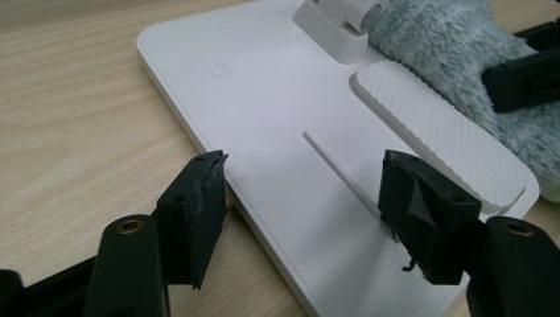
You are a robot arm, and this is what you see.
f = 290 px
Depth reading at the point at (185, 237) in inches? Approximately 2.5 in.
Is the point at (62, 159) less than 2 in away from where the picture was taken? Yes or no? No.
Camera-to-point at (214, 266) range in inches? Approximately 3.8 in.
